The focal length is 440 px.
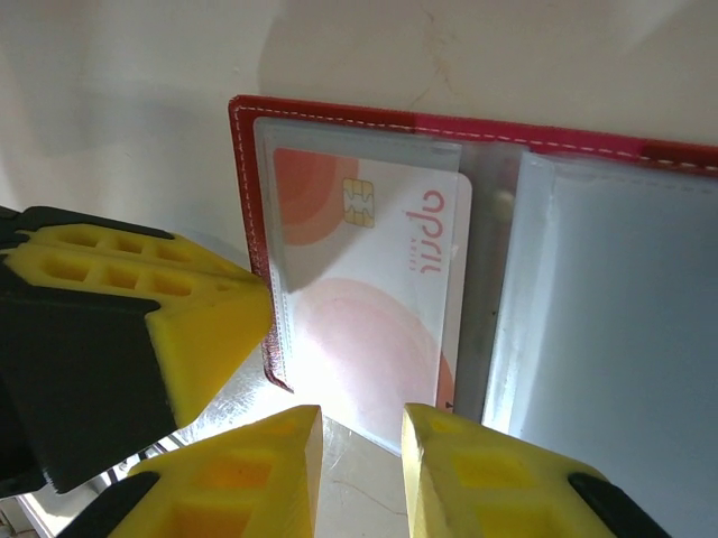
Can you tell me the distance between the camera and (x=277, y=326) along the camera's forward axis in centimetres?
14.6

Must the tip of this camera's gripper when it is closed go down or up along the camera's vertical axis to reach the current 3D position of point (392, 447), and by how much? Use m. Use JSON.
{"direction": "down", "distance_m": 0.020}

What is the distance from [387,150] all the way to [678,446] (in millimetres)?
78

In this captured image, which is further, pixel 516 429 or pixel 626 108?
pixel 516 429

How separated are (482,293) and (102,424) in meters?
0.09

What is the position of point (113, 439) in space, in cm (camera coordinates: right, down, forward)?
(-6.0, 4.2, 10.7)

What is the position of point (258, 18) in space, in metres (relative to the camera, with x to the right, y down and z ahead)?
(-0.025, -0.064, 0.111)

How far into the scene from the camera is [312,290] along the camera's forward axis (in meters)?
0.12

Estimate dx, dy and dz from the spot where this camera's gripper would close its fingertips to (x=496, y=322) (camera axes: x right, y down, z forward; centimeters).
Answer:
(2.9, -2.2, 0.1)

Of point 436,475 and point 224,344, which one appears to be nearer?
point 436,475

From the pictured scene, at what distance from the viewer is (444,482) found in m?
0.06

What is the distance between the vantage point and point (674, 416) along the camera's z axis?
0.252ft

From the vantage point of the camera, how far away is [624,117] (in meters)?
0.07

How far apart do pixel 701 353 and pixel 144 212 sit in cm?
19.7

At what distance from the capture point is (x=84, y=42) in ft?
0.55

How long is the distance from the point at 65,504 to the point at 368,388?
541 millimetres

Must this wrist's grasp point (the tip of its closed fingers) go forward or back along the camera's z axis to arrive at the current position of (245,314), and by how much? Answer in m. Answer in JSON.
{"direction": "forward", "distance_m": 0.028}

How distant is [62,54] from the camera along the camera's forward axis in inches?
7.17

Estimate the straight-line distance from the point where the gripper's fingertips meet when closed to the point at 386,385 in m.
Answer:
0.03

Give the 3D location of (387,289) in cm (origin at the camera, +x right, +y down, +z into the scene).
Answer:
(0.7, 0.5, 10.7)

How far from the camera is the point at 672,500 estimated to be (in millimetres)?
83

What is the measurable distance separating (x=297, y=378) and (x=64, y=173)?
181 mm

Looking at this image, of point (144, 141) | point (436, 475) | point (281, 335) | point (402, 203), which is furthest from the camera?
point (144, 141)

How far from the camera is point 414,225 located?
9.5cm

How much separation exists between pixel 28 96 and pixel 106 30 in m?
0.10

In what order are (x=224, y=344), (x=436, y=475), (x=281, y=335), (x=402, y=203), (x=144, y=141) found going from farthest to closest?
1. (x=144, y=141)
2. (x=281, y=335)
3. (x=224, y=344)
4. (x=402, y=203)
5. (x=436, y=475)
